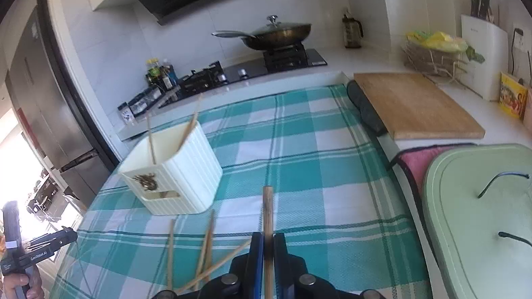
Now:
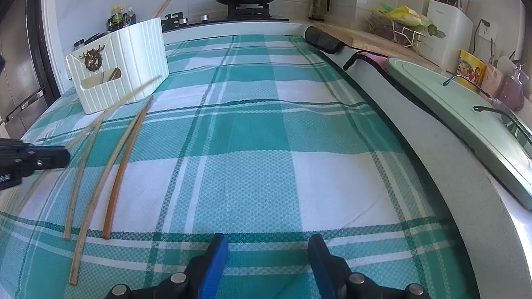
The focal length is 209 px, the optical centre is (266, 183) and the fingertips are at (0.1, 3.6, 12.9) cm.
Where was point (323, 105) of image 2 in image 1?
[364, 226]
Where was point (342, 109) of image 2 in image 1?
[380, 231]
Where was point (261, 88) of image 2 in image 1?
[310, 205]
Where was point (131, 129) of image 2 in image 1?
[205, 255]
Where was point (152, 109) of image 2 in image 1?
[217, 230]
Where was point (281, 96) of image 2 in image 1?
[327, 217]
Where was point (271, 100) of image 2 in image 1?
[319, 227]
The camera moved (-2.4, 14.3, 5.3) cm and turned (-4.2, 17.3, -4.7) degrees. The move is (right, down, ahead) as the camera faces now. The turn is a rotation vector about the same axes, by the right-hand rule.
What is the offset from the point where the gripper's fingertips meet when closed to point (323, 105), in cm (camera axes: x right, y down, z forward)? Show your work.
Match in image 1: (364, 226)
Lens distortion: too large to triangulate
Depth ~ 23.8 cm
Right of the camera ~ 7.0 cm
Down from the camera ~ -9.6 cm
Offset = (right, down, depth) - fingertips = (7.0, -9.6, 23.8) - (0.1, 3.6, 12.9) = (6.9, -13.2, 10.9) cm
Is that point where the fingertips would close? no
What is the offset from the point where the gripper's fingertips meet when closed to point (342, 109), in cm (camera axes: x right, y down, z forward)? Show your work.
Match in image 1: (380, 231)
Lens distortion: too large to triangulate
Depth ~ 23.0 cm
Right of the camera ~ 9.1 cm
Down from the camera ~ -9.0 cm
Offset = (right, down, depth) - fingertips = (9.1, -9.0, 23.0) - (0.1, 3.6, 12.9) = (9.0, -12.6, 10.1) cm
Is that point where the fingertips would close? no
